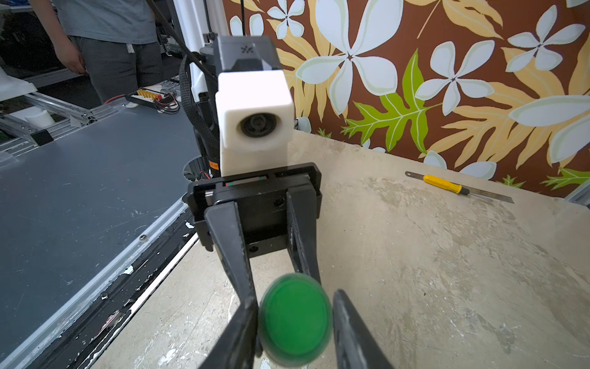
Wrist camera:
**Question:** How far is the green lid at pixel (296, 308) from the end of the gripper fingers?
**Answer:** Close to 3 millimeters.

